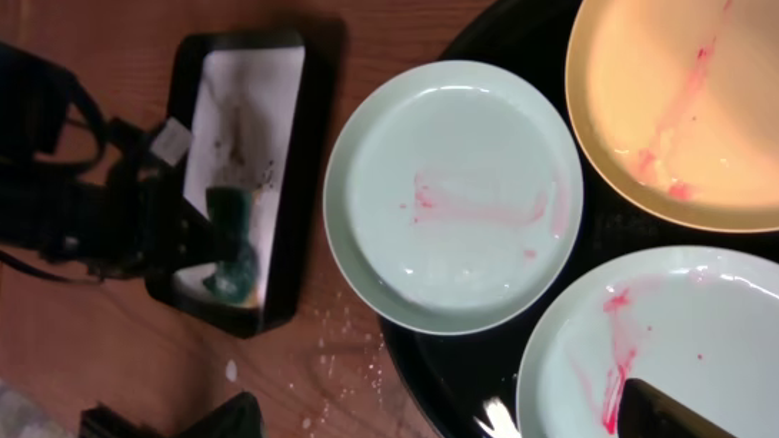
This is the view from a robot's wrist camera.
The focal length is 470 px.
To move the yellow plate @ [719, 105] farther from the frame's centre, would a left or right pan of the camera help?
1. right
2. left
2

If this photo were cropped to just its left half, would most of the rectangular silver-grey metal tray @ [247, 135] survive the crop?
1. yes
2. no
1

